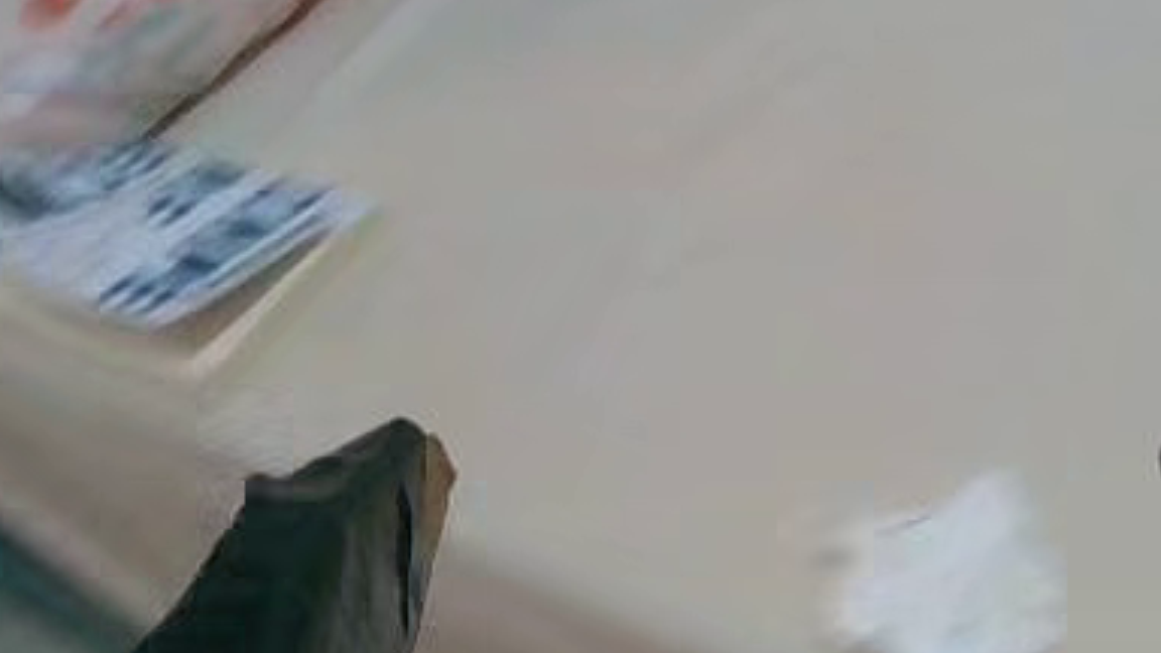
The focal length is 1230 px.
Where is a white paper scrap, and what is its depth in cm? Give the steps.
Position in the image: (953, 594)
Edges: (835, 635), (1051, 550)
Size in the image = sqrt((1051 - 835)**2 + (635 - 550)**2) = 232 px
Actual size ~ 9.2 cm
Distance from the camera = focal length * actual size / size in the image = 1230 * 9.2 / 232 = 48.8 cm
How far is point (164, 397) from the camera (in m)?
0.594
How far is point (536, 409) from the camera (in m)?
0.561
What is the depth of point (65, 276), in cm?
62.5
